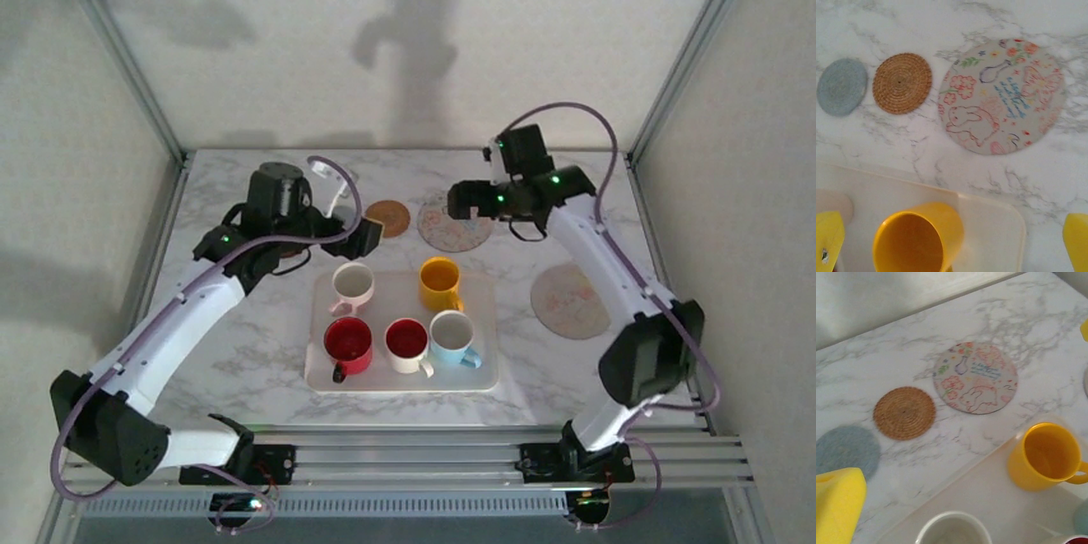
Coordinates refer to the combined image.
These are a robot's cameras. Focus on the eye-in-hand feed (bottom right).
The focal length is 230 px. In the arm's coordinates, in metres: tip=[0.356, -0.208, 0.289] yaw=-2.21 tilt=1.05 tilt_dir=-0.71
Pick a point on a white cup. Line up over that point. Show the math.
White cup: at (953, 536)
Going straight down, the gripper lands at: (960, 519)
Offset right in the picture ≈ -0.005 m
Offset up in the picture ≈ -0.015 m
Picture right, in the arm's axes = (cos(yaw), sin(yaw)) = (cos(-2.21), sin(-2.21)) = (-0.597, -0.803)
Picture up, in the arm's axes = (-sin(yaw), cos(yaw)) = (0.803, -0.597)
Move = offset right · picture right + offset up · picture up = -0.005 · (-0.597, -0.803) + (-0.015) · (0.803, -0.597) = (-0.009, 0.013) m
New position = tip + move = (0.356, -0.208) + (-0.009, 0.013) = (0.347, -0.195) m
Distance to move = √((-0.009)² + 0.013²) = 0.016 m
Lined up before the move (within 0.02 m)? 0.016 < 0.02, so yes
